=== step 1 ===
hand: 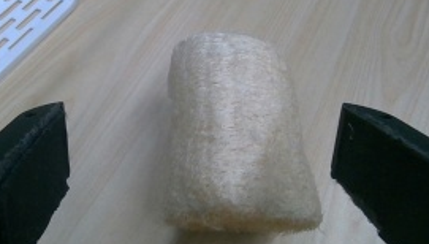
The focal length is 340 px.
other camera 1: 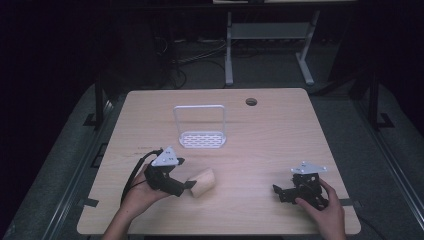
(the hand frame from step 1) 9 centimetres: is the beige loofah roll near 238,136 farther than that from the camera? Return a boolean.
true
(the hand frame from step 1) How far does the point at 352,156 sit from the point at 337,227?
The distance from the point at 337,227 to the point at 352,156 is 10.2 centimetres.
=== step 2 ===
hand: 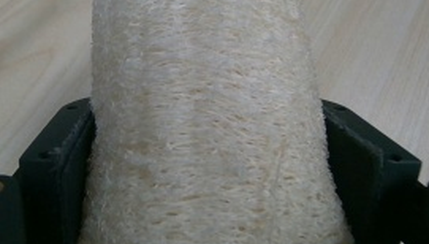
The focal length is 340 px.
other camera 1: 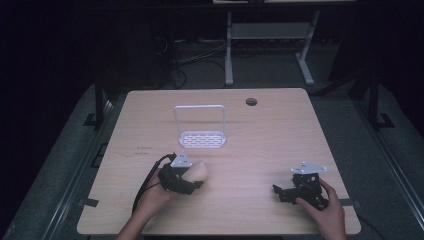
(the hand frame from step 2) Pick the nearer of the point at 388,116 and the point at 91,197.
Comparing the point at 388,116 with the point at 91,197, the nearer to the camera is the point at 91,197.
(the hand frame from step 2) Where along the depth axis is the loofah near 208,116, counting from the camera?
In camera coordinates, the loofah near 208,116 has a depth of 5.6 centimetres.
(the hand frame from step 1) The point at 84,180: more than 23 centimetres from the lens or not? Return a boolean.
false
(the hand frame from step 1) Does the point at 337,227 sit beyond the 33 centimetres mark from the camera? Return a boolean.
false
